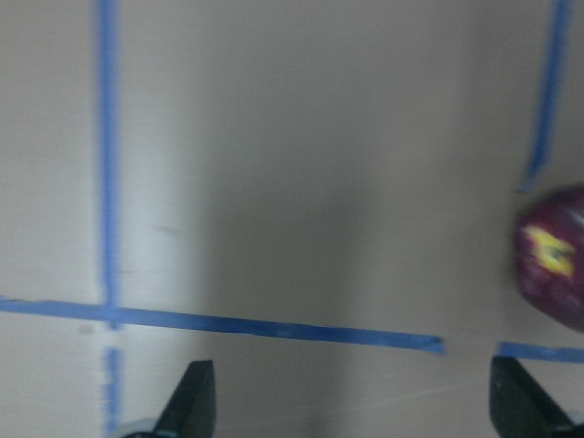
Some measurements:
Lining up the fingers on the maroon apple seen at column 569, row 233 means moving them 13.8 centimetres to the right and 3.1 centimetres up.
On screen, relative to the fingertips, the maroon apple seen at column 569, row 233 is higher.
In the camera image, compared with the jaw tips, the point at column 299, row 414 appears lower.
